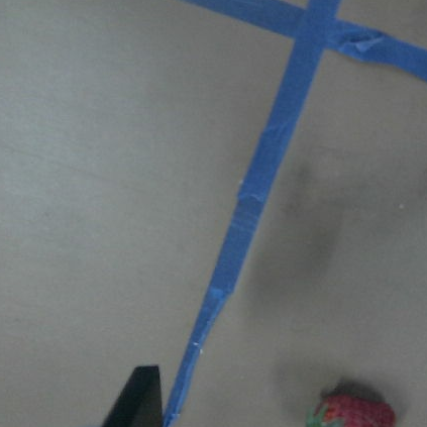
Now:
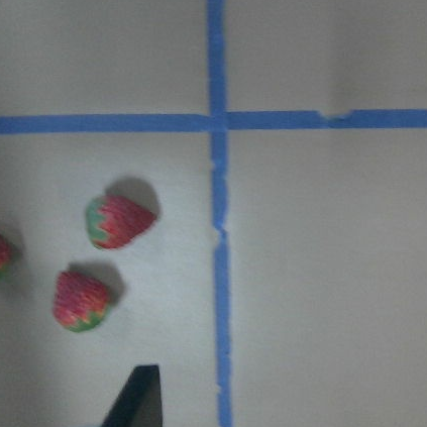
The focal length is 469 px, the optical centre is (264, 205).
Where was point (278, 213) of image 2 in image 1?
out of view
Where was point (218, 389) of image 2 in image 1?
out of view
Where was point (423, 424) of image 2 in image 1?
out of view
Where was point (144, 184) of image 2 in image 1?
out of view
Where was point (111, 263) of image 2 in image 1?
out of view
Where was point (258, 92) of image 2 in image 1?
out of view
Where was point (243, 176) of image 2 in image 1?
out of view
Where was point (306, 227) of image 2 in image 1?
out of view
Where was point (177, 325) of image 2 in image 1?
out of view
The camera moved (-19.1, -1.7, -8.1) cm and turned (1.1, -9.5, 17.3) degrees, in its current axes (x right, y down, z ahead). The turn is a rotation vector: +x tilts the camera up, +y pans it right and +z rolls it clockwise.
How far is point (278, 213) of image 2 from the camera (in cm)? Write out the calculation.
In image 1: out of view, so can't triangulate
Depth by eye ≈ 26.7 cm
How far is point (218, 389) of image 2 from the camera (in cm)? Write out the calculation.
In image 1: out of view, so can't triangulate
Depth by eye ≈ 30.7 cm
